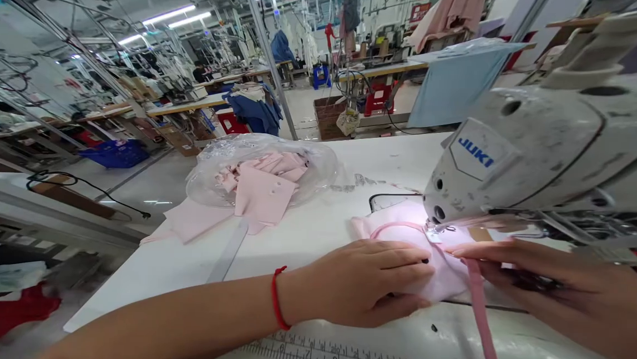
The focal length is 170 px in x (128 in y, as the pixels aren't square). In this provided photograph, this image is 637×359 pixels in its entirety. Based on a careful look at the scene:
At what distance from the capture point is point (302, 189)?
327mm

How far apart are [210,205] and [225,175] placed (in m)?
0.086

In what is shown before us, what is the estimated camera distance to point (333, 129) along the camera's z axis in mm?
1841

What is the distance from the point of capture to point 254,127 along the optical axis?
1.640 m

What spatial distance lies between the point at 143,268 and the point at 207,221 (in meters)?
0.120

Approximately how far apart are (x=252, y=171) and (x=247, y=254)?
182mm

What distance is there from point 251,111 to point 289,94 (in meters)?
2.798

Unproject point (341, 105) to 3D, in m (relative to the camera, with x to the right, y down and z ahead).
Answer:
(0.204, -0.893, 1.642)

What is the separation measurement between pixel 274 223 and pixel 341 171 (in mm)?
194

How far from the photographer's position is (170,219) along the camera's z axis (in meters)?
0.302

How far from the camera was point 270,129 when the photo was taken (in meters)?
1.601

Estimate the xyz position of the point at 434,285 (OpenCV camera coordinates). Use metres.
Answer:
(0.124, 0.152, 0.200)

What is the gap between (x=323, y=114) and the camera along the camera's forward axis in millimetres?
1684

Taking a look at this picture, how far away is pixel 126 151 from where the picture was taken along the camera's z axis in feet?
7.790

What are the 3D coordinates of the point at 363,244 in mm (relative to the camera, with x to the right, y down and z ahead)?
(53, 104, 216)

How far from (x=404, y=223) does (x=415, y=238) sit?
1.16 inches

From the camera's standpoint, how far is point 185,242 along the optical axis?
0.262m

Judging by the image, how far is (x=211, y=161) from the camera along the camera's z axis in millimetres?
327

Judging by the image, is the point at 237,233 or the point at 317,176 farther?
the point at 317,176
